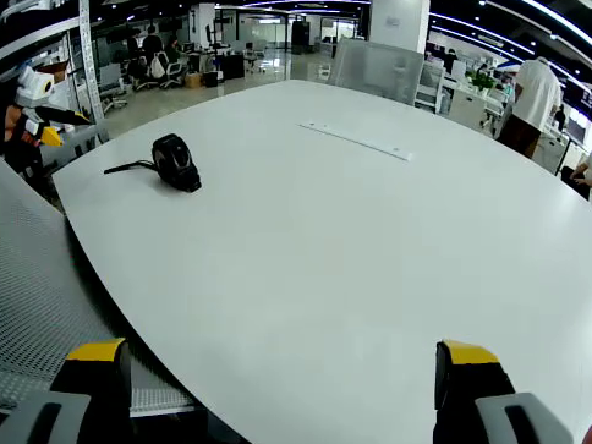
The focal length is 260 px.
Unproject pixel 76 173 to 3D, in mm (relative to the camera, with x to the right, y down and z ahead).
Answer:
(-545, -126, 469)

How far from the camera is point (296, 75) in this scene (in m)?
4.279

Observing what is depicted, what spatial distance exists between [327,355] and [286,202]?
243mm

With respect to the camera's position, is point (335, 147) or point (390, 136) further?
point (390, 136)

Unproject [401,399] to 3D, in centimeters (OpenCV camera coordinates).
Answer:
(10.5, 16.7, 19.0)

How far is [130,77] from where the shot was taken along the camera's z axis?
13.184ft

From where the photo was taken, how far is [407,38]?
407.9cm

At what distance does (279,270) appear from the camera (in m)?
0.303

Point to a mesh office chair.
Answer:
(9, 278)

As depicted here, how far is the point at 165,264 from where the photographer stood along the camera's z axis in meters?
0.297

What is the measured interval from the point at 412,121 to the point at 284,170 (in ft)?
1.998

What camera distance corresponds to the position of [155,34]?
13.022 ft

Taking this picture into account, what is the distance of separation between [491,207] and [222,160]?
579 millimetres

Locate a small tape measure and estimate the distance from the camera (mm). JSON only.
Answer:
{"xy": [175, 160], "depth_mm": 383}

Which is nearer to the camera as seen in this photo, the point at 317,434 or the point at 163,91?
the point at 317,434

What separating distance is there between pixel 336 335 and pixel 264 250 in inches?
5.58

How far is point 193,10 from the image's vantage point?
4.238 meters

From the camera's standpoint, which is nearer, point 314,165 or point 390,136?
point 314,165

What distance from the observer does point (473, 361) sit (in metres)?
0.070
